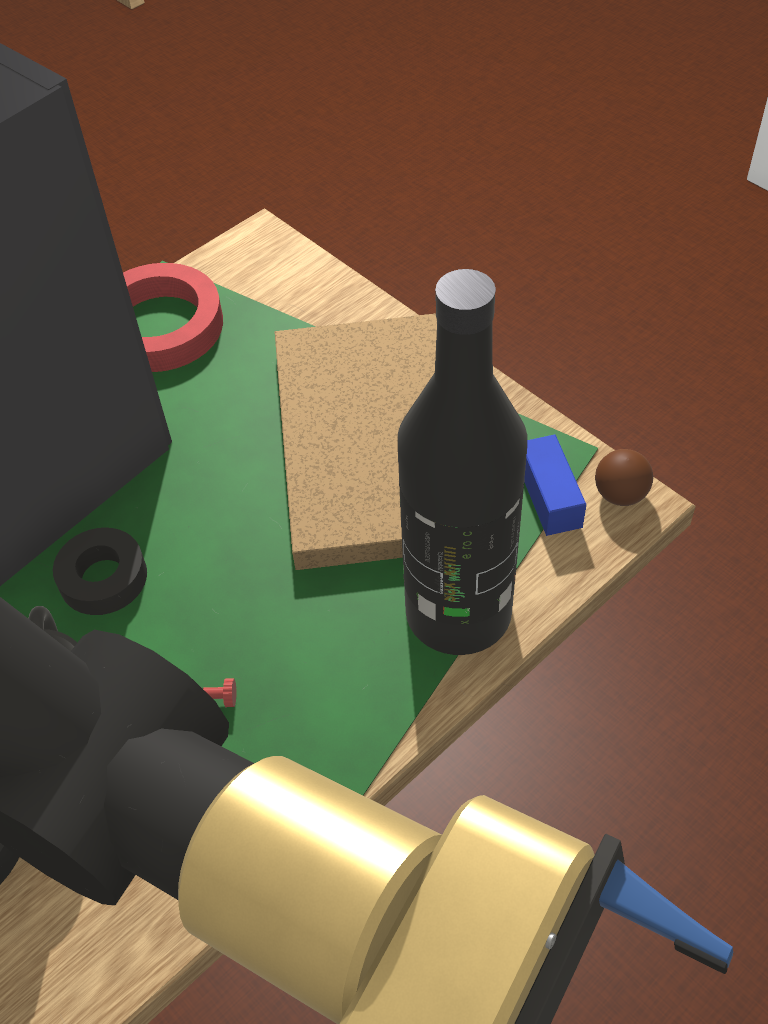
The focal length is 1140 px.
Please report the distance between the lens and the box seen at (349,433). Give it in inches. 34.9
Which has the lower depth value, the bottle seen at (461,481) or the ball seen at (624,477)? bottle
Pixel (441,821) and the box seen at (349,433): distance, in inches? 35.5
